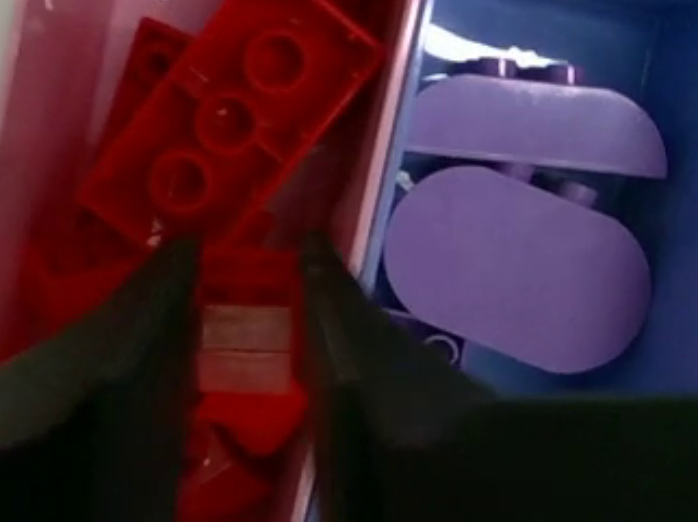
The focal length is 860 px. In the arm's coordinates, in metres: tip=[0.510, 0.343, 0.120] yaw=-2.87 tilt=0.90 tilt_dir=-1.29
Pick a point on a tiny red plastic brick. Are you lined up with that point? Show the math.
Tiny red plastic brick: at (248, 338)
Where the gripper would land if it went straight down: (255, 233)
Gap right in the picture ≈ -0.001 m
Gap up in the picture ≈ -0.019 m
Picture right, in the arm's axes = (cos(yaw), sin(yaw)) = (cos(-2.87), sin(-2.87)) = (-0.963, -0.268)
Picture up, in the arm's axes = (-sin(yaw), cos(yaw)) = (0.268, -0.963)
Move = gap right * picture right + gap up * picture up = -0.001 * (-0.963, -0.268) + (-0.019) * (0.268, -0.963) = (-0.004, 0.019) m
Target = tip + move = (0.510, 0.343) + (-0.004, 0.019) = (0.506, 0.362) m
Distance to move = sqrt((-0.004)^2 + 0.019^2) = 0.019 m
Lined up (within 0.02 m)? 0.019 < 0.02, so yes
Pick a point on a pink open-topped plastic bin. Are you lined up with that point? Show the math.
Pink open-topped plastic bin: at (61, 24)
Where the gripper would land if it went straight down: (255, 233)
Gap right in the picture ≈ -0.042 m
Gap up in the picture ≈ 0.045 m
Picture right, in the arm's axes = (cos(yaw), sin(yaw)) = (cos(-2.87), sin(-2.87)) = (-0.963, -0.268)
Picture up, in the arm's axes = (-sin(yaw), cos(yaw)) = (0.268, -0.963)
Move = gap right * picture right + gap up * picture up = -0.042 * (-0.963, -0.268) + 0.045 * (0.268, -0.963) = (0.053, -0.032) m
Target = tip + move = (0.510, 0.343) + (0.053, -0.032) = (0.563, 0.311) m
Distance to move = sqrt(0.053^2 + (-0.032)^2) = 0.062 m
Lined up (within 0.02 m)? 0.062 >= 0.02, so no
